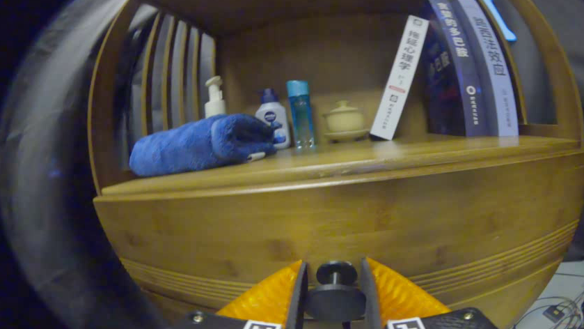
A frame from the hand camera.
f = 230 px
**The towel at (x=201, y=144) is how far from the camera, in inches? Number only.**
9.0

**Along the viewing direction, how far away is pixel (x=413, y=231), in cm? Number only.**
13.4

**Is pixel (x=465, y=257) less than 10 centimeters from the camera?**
No.

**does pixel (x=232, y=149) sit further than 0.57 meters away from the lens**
No.

